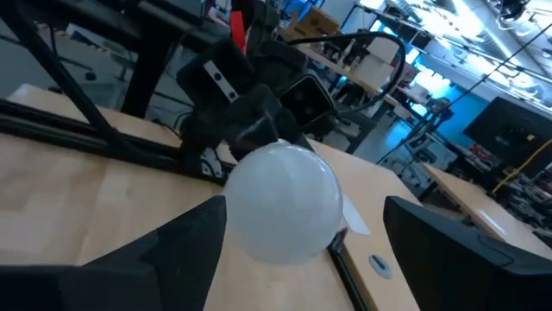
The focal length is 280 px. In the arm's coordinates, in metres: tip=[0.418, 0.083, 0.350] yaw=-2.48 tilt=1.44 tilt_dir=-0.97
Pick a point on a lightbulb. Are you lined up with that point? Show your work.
Lightbulb: pixel (280, 203)
Going straight down, the gripper lands: below the image
Error right in the image ≈ 0.002 m
Error up in the image ≈ 0.028 m
Image right, in the arm's axes = (cos(yaw), sin(yaw)) = (cos(-2.48), sin(-2.48)) = (-0.789, -0.614)
Image up, in the arm's axes = (-sin(yaw), cos(yaw)) = (0.614, -0.789)
Move = error right × image right + error up × image up = 0.002 × (-0.789, -0.614) + 0.028 × (0.614, -0.789) = (0.016, -0.023) m
New position = tip + move = (0.418, 0.083) + (0.016, -0.023) = (0.434, 0.060) m
Length of the move = √(0.016² + (-0.023)²) = 0.028 m
Lined up (within 0.02 m)? 0.028 ≥ 0.02, so no
